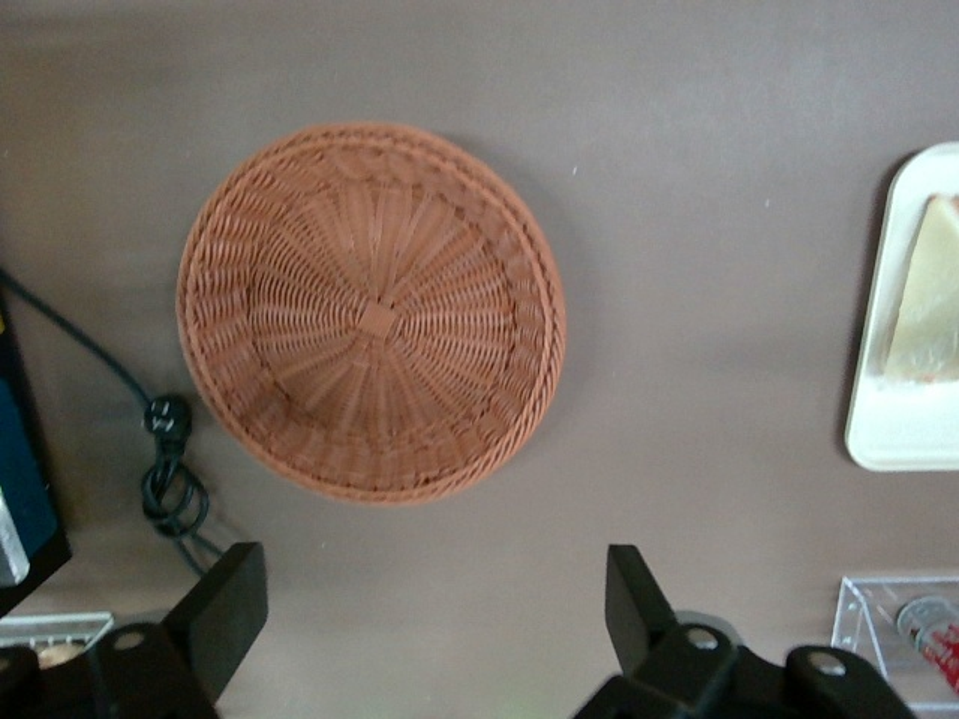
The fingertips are 33.4 centimetres off the table.
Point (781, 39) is 0.0 centimetres above the table.
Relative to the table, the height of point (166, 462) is 1.6 centimetres.
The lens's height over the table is 47.1 centimetres.
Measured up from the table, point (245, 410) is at 4.3 centimetres.
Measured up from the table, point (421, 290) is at 1.9 centimetres.
